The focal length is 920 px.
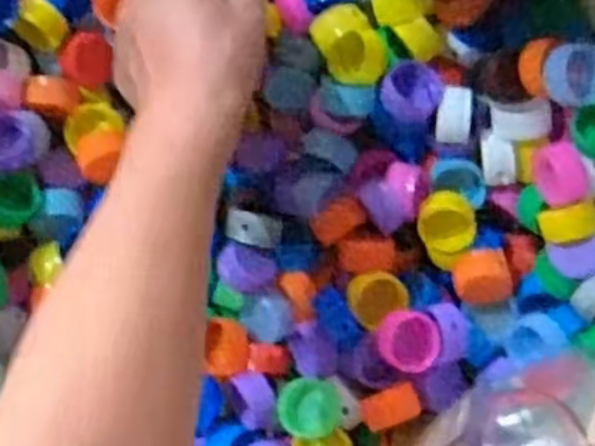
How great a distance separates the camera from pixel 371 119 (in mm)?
535

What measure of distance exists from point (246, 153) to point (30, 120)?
12.8 cm

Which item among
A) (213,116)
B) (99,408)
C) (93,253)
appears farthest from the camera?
(213,116)

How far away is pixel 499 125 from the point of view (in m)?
0.518

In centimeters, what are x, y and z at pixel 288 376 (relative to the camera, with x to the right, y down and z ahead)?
(-0.6, 8.9, 54.5)

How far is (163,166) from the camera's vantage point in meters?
0.382

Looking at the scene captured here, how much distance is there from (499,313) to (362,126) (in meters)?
0.134

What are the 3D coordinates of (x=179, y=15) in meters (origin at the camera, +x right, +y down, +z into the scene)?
(-0.057, -0.100, 0.435)

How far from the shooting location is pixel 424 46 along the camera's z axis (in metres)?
0.516

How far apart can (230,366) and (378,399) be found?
87 millimetres

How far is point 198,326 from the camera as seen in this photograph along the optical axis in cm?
36.1

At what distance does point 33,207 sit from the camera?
1.731 ft

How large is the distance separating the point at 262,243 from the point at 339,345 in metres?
0.072

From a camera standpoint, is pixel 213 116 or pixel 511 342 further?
pixel 511 342

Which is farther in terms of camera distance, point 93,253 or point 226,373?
point 226,373

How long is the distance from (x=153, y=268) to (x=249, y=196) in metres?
0.201

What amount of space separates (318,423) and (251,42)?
22.4 centimetres

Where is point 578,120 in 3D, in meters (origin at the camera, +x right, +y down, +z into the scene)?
(0.154, -0.056, 0.507)

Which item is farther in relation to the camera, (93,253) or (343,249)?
(343,249)

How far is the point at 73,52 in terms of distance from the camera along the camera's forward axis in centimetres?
53.5

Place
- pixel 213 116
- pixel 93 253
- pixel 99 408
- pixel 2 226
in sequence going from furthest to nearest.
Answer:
pixel 2 226 > pixel 213 116 > pixel 93 253 > pixel 99 408

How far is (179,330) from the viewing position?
347 millimetres

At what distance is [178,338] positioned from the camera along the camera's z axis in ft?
1.133
